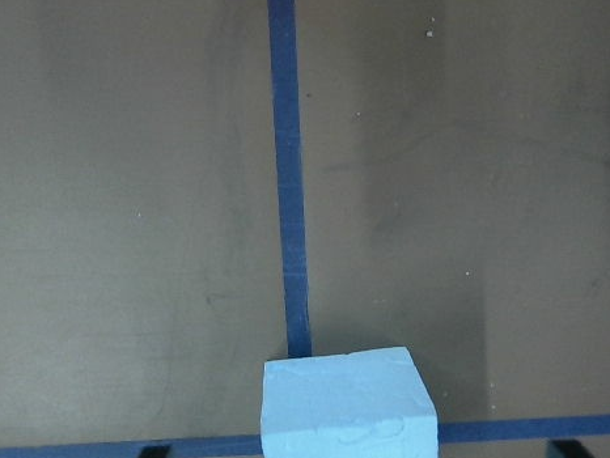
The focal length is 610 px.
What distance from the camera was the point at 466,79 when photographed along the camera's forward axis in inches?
9.07

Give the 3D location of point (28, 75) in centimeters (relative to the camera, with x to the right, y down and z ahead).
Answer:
(-10.4, -5.8, 23.0)

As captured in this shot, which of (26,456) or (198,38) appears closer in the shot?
(198,38)

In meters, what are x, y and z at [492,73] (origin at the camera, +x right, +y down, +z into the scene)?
(0.072, -0.059, 0.230)

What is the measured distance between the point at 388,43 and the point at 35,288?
0.17 metres

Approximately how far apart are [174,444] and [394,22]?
0.646 feet

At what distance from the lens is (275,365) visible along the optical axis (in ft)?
0.82

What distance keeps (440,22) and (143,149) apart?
4.83 inches

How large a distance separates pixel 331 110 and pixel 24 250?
0.14m

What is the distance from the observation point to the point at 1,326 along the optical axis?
0.25 m

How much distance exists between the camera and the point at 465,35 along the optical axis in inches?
8.93

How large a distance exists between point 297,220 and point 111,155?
0.08 m

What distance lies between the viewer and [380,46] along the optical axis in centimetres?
22.8

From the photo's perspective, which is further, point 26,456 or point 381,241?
point 26,456

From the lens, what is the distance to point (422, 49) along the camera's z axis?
0.23 m

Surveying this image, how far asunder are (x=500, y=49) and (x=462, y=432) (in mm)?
162

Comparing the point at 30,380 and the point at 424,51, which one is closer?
the point at 424,51

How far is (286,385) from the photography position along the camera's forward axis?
230 mm

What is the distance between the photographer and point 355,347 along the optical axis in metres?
0.26

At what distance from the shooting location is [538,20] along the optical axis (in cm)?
22.6

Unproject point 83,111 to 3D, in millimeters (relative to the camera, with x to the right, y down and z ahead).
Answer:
(-85, -45, 233)
